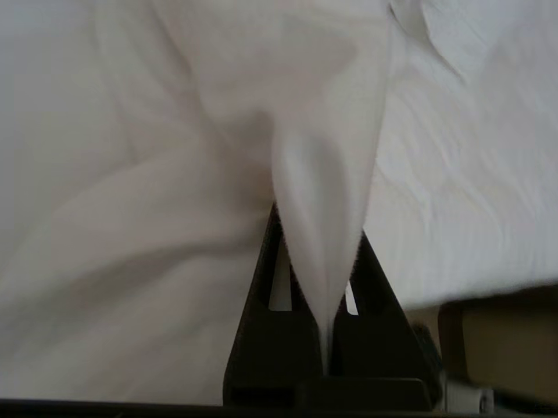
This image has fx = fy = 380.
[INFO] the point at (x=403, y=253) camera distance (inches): 19
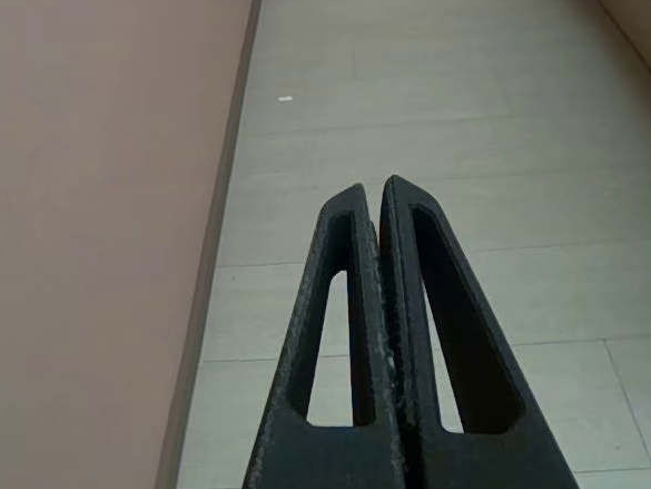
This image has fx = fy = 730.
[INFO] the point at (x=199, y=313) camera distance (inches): 41
